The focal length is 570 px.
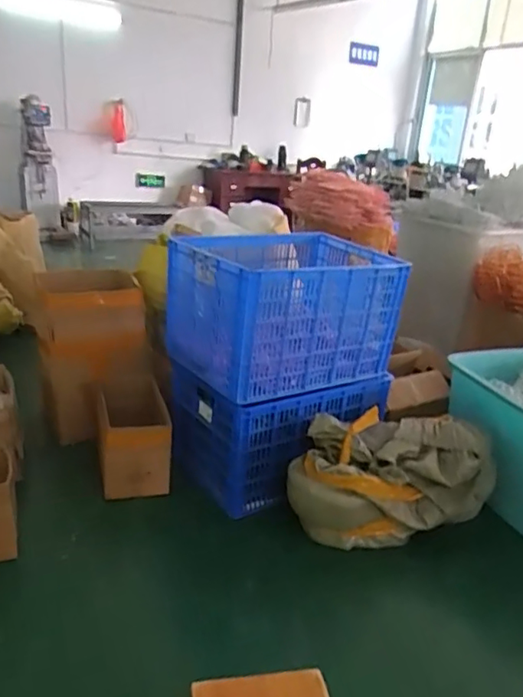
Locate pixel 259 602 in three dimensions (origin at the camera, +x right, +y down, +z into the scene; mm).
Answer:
(-4, 671, 1482)

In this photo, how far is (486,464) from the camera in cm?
160.2

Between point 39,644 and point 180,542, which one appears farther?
point 180,542

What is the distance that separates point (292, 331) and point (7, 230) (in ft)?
5.23

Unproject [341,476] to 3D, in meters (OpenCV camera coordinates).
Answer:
(0.217, 0.349, 1.538)

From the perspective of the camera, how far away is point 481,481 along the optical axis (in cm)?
161.4

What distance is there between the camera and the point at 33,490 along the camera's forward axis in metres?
1.77

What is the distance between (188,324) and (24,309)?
4.098 ft

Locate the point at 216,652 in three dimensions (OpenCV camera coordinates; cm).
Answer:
(-10.8, 73.0, 134.5)

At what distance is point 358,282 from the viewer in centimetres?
168.4

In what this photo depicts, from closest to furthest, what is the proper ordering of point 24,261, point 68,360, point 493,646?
point 493,646 → point 68,360 → point 24,261

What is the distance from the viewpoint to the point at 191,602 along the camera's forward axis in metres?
1.43

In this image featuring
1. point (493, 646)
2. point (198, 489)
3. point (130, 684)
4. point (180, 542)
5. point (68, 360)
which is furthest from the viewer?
point (68, 360)

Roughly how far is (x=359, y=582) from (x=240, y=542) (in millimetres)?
349

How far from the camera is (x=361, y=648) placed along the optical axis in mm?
1408

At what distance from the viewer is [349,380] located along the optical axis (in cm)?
178.0

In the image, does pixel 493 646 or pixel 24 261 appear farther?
pixel 24 261

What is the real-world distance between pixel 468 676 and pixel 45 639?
995 millimetres

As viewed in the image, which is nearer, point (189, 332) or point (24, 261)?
point (189, 332)

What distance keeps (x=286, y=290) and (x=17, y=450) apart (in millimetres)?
941

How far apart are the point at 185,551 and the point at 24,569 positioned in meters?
0.41

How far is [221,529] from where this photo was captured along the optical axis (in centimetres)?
160.9

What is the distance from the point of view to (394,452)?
5.339 feet
